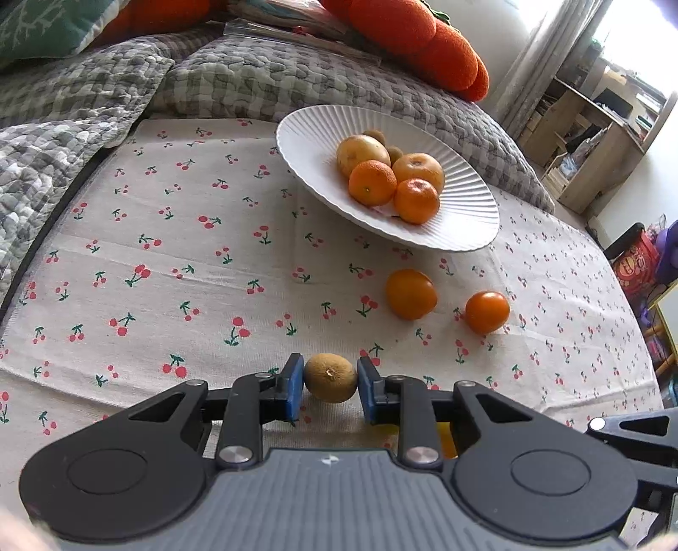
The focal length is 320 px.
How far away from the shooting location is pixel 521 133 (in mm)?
1864

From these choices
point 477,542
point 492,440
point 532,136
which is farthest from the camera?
point 532,136

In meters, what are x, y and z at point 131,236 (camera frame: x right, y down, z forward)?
(-0.139, -0.038, 0.188)

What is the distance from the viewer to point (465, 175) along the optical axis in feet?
0.970

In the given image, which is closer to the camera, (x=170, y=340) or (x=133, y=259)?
(x=170, y=340)

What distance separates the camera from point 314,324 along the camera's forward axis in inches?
7.54

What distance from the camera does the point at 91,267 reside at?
165mm

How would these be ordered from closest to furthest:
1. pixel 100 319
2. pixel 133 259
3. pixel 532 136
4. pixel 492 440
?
pixel 492 440
pixel 100 319
pixel 133 259
pixel 532 136

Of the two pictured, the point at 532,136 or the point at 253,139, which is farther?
the point at 532,136

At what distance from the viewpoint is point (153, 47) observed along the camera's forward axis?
9.92 inches

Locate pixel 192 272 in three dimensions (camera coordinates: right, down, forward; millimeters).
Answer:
(-87, -11, 188)

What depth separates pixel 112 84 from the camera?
21.4cm

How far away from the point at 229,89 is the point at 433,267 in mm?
278

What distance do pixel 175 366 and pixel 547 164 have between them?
2696 millimetres

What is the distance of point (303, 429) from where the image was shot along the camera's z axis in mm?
152

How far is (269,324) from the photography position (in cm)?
18.3

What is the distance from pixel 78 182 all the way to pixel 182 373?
0.633ft

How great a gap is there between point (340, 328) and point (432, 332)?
69mm

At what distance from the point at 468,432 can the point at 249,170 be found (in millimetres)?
260

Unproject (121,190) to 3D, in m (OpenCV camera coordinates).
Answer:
(-0.169, -0.081, 0.208)

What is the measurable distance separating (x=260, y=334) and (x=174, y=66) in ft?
1.102

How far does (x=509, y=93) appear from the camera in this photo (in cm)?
163.6

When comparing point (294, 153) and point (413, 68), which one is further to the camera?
point (413, 68)
